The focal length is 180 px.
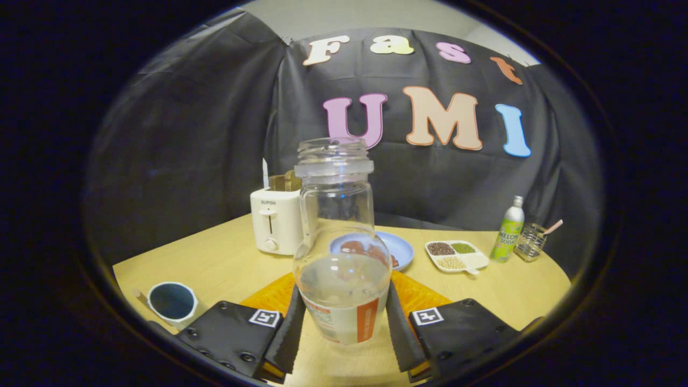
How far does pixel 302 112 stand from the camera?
2.762 ft

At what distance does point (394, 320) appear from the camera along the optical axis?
0.075 m

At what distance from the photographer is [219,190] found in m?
0.633

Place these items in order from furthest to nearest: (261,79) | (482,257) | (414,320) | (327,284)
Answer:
(261,79) → (482,257) → (327,284) → (414,320)

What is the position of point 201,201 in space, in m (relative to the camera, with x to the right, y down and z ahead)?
(-0.604, 0.004, 0.542)

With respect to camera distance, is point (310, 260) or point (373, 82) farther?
point (373, 82)

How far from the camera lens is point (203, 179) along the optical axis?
54.8cm

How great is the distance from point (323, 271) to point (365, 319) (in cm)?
5.2

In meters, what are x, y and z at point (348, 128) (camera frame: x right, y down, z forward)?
(0.004, -0.388, 0.765)

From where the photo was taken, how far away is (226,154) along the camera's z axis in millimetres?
651

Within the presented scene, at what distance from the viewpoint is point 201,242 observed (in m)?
0.400

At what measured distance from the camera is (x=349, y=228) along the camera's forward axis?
92 millimetres

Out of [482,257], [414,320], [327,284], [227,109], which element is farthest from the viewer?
[227,109]

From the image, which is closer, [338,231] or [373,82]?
[338,231]

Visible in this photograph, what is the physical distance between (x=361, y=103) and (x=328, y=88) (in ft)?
0.782

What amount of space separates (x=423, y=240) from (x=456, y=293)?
9.20 inches

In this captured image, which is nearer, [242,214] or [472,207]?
[472,207]

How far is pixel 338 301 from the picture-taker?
0.084 meters

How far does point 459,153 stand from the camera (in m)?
0.600

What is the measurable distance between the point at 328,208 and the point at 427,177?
68.8 centimetres

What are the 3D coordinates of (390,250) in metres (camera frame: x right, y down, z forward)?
(0.103, 0.139, 0.399)

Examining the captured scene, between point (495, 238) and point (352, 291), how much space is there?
0.614 m

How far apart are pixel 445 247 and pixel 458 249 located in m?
0.040
